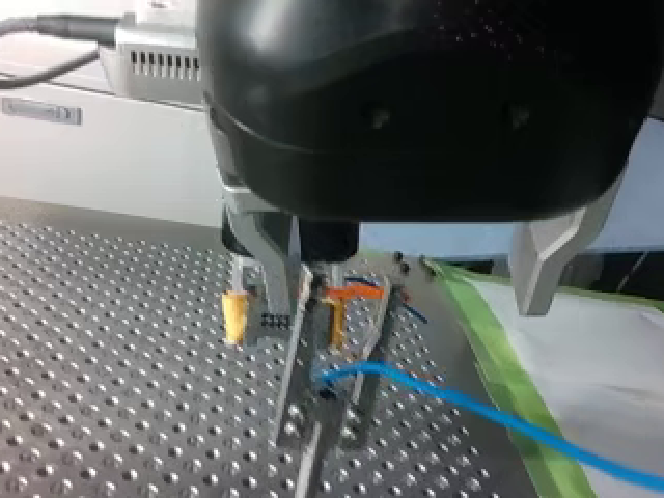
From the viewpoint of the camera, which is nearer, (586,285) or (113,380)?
(113,380)

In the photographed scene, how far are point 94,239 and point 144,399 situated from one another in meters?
0.242

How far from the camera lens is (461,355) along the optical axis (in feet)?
1.664

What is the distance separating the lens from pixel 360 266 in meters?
0.644

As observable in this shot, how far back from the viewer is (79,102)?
40.76 inches

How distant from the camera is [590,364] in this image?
55.2cm

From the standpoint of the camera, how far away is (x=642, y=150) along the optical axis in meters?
0.963

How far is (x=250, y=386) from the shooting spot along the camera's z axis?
0.412m

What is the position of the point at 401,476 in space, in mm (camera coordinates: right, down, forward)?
(40, 131, 359)

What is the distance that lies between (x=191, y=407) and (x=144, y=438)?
0.124 ft

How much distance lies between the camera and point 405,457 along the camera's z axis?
376mm

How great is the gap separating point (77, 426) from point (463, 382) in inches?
10.45

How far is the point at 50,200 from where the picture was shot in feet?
3.566

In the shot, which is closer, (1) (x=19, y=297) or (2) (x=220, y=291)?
(1) (x=19, y=297)

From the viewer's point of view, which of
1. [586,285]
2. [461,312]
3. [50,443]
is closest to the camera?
[50,443]

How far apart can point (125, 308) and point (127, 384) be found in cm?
9.8

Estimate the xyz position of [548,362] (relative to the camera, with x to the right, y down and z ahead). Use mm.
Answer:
(187, 97, 533)

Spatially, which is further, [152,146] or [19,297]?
[152,146]

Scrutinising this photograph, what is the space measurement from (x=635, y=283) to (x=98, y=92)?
97.8 cm

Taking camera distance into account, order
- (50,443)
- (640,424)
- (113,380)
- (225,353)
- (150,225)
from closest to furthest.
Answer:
(50,443)
(113,380)
(225,353)
(640,424)
(150,225)

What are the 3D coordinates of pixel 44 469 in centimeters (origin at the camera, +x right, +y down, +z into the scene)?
(-14.1, 10.9, 31.6)

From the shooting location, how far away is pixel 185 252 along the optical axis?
591 millimetres

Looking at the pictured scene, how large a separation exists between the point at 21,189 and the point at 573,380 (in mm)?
931
